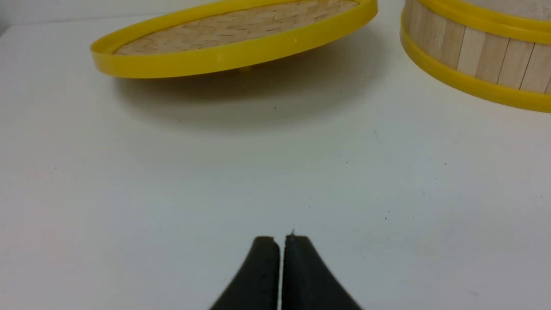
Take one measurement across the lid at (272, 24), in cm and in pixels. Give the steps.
Actual span ~ 20.2 cm
Opposite edges: (95, 64), (376, 2)
Apparent span = sqrt((376 - 95)**2 + (64 - 2)**2) = 288 px
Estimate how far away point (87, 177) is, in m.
0.30
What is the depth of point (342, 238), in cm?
25.6
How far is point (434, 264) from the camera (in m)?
0.24
